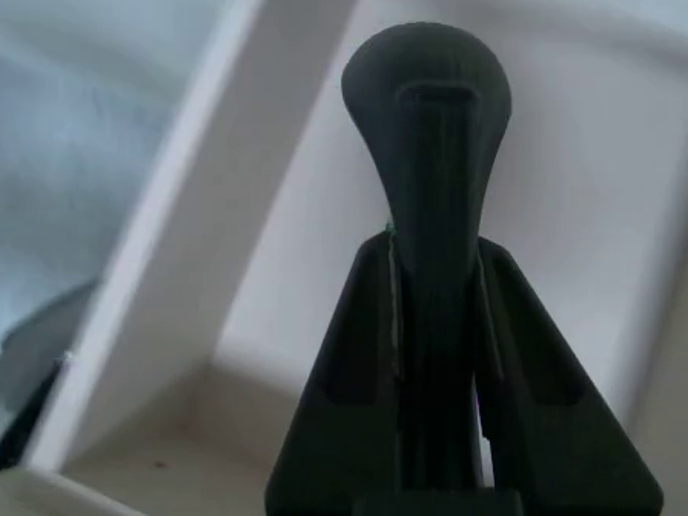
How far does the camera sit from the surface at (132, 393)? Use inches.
12.7
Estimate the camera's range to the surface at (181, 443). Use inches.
14.7
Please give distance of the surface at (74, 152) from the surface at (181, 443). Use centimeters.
67.3
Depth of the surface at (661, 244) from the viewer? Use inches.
14.2
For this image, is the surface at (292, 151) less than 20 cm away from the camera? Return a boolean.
false
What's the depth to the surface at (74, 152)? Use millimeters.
876
